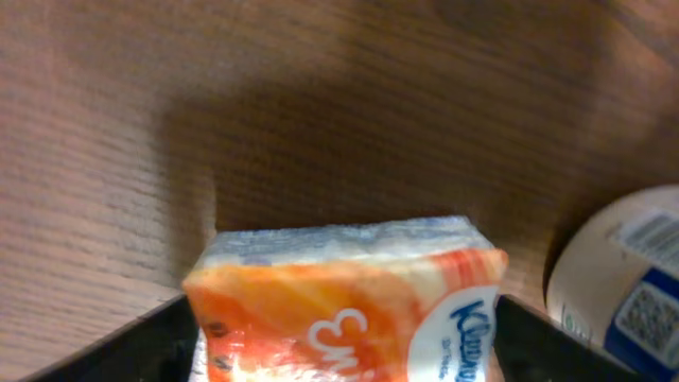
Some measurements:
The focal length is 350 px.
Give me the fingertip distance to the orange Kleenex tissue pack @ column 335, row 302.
2.5 centimeters
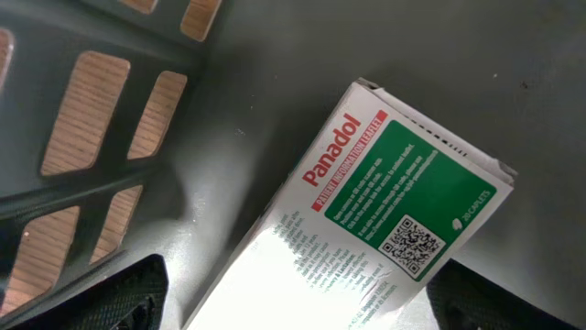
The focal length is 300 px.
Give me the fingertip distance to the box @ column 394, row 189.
4.1 centimeters
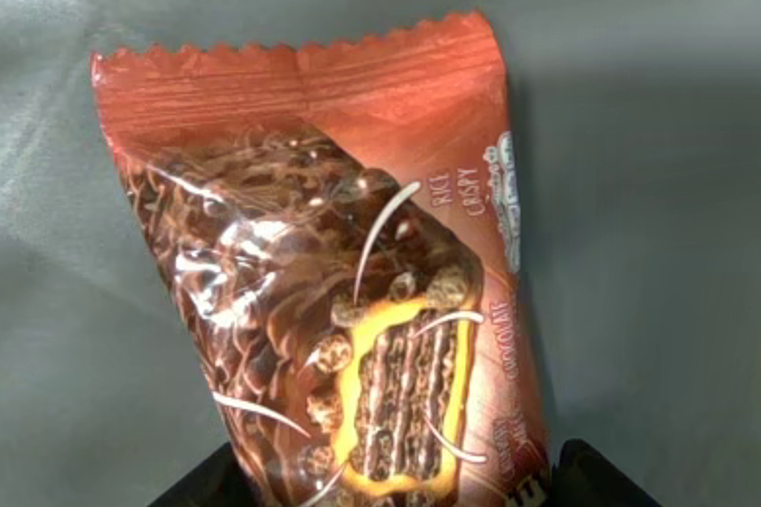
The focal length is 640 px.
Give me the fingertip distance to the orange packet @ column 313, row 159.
5.0 centimeters
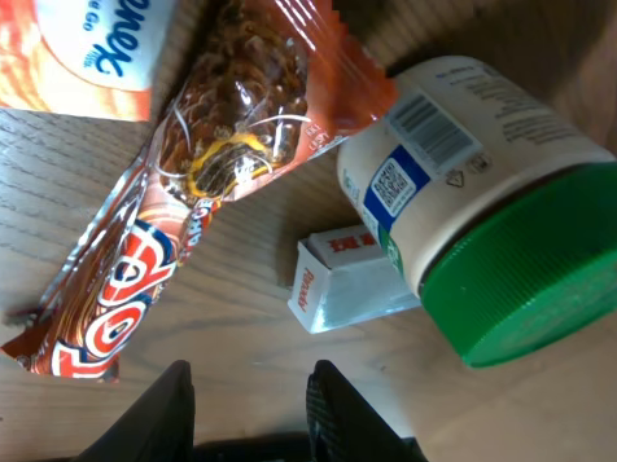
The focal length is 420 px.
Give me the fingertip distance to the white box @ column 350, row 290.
11.3 centimeters
